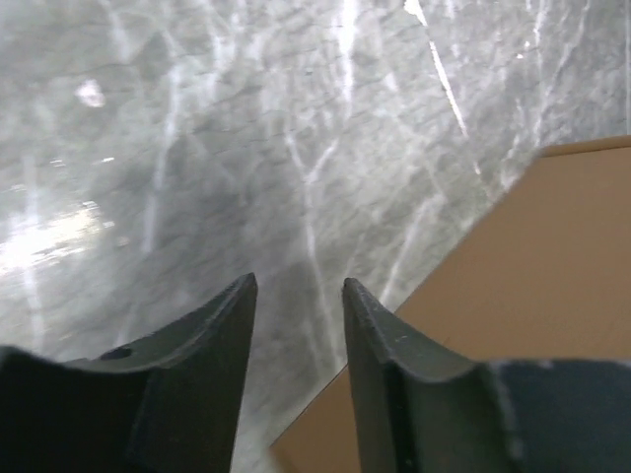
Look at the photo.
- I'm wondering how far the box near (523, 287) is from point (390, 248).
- 7.1 centimetres
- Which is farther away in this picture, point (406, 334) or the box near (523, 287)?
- the box near (523, 287)
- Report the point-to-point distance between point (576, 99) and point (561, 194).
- 11.5 centimetres
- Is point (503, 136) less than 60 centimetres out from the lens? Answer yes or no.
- yes
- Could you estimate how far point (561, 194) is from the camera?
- 21.8 centimetres
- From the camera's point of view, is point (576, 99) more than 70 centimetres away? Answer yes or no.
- no
